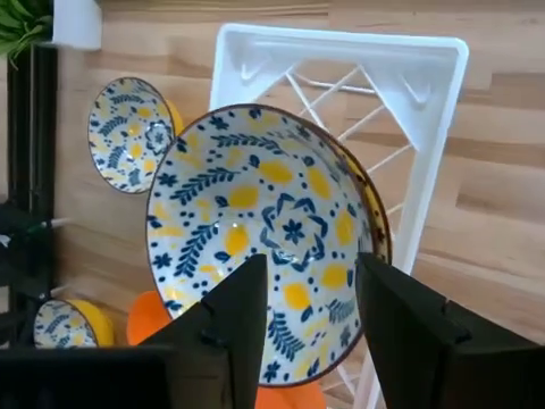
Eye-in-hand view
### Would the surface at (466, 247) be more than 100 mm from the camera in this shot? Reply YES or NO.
YES

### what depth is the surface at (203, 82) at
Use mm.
approximately 410 mm

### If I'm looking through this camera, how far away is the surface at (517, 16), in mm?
approximately 283 mm

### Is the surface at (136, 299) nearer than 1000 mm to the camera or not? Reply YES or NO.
YES

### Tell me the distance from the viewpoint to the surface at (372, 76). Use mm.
approximately 196 mm

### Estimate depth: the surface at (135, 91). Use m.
approximately 0.401 m

